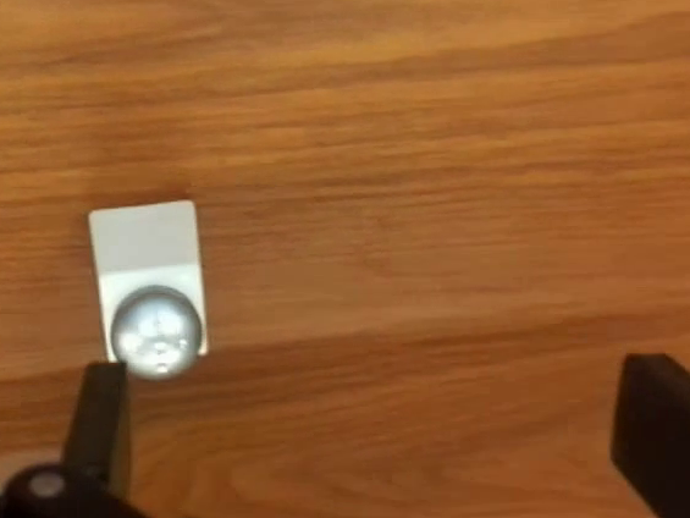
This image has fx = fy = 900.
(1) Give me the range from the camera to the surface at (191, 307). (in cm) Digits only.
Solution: 28.0
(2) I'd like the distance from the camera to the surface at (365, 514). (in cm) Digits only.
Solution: 38.4
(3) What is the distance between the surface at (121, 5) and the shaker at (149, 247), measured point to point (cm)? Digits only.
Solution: 7.9
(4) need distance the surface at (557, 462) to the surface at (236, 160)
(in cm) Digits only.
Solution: 19.5
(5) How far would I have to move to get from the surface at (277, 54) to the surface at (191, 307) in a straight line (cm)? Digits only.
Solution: 9.2
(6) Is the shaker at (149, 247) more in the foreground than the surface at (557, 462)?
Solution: Yes
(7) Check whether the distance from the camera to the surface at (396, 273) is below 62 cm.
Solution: Yes
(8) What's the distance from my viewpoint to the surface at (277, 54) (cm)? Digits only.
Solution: 30.6
